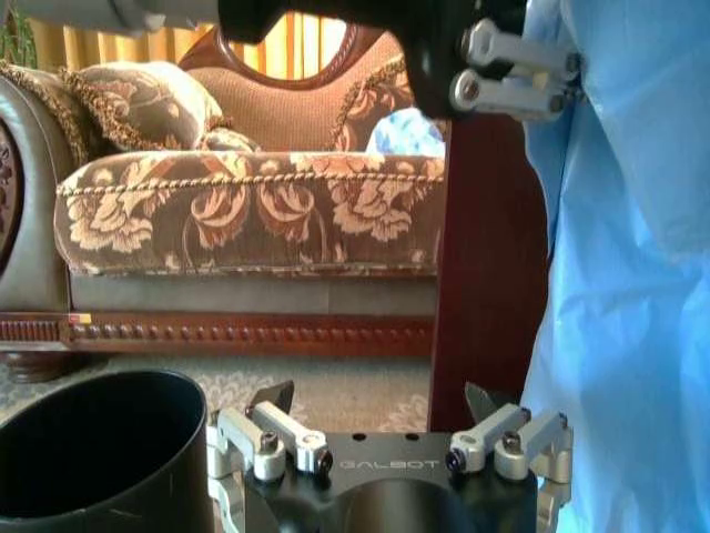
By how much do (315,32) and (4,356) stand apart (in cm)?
188.0

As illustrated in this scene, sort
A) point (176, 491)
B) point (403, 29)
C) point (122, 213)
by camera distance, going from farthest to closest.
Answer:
point (122, 213) > point (176, 491) > point (403, 29)

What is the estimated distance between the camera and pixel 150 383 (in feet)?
1.69

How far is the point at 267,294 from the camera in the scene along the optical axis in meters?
0.95

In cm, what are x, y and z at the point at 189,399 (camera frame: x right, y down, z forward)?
(-23.9, 13.2, 50.6)

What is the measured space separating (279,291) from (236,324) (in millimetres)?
131

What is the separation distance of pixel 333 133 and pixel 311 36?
1.00 metres

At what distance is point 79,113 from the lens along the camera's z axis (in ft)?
3.03

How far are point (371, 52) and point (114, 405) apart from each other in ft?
5.17

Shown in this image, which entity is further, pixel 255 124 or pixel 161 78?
pixel 255 124

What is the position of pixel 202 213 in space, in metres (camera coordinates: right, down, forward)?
(-0.362, -0.104, 0.833)

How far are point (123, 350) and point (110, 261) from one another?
214 millimetres

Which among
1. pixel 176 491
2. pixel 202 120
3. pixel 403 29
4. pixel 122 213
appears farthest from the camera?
pixel 202 120

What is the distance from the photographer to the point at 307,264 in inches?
33.60

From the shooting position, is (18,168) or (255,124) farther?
(255,124)

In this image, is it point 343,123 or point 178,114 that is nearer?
point 178,114

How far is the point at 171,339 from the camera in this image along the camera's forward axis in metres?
0.95

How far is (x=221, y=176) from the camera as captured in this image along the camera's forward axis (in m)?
0.84

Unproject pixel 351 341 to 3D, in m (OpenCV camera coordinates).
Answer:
(-0.020, 0.136, 0.972)

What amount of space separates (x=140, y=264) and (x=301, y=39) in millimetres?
1707

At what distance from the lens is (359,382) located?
1022 mm

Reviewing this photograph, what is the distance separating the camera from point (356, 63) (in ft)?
5.64

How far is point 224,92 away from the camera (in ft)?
5.36
